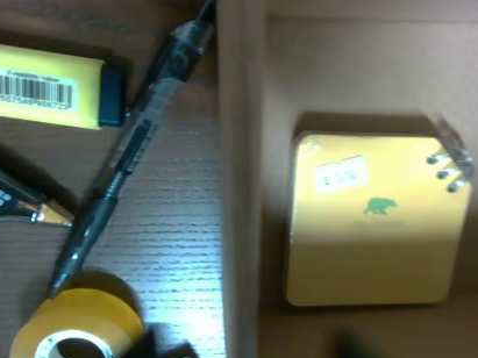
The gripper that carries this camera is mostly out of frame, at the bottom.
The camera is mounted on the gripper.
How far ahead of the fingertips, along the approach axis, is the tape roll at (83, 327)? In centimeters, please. 5.2 cm
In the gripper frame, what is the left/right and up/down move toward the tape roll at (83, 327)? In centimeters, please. left 6.9 cm; down 4.4 cm
